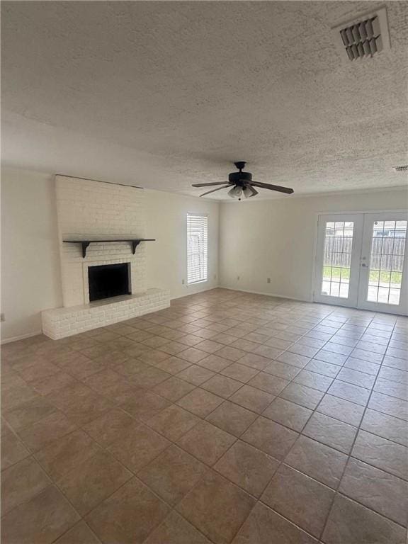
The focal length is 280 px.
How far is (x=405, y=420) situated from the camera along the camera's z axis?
7.86 ft

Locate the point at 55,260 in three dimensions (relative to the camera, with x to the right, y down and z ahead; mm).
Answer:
(-2433, -192, 4523)

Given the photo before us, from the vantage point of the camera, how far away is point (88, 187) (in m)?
4.72

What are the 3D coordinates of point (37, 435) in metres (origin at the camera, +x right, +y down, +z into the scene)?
(-1.34, 1.32, 2.22)

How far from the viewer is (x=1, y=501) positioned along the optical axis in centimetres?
168

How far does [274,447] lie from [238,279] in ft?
19.0

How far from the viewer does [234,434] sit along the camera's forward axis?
7.32ft

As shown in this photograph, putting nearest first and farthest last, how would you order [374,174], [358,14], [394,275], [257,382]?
[358,14]
[257,382]
[374,174]
[394,275]

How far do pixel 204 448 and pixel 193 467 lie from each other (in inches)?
7.3

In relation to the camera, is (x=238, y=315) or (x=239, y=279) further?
(x=239, y=279)

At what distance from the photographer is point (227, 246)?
784 centimetres

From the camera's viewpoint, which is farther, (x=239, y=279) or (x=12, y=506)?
(x=239, y=279)

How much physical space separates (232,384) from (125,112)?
2691 millimetres

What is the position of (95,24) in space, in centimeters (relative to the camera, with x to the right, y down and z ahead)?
(-46, -105, 117)

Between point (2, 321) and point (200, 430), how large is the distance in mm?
3449

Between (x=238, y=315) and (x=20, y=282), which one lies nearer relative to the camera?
(x=20, y=282)

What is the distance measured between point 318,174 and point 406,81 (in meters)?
2.59

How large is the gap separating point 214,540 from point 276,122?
2781 mm

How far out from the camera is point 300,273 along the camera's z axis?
6.59m

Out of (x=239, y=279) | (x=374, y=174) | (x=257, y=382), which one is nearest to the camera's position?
(x=257, y=382)

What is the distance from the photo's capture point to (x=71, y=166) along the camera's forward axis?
3.78 metres

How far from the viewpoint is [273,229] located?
6.90m

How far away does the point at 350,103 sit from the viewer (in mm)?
1880
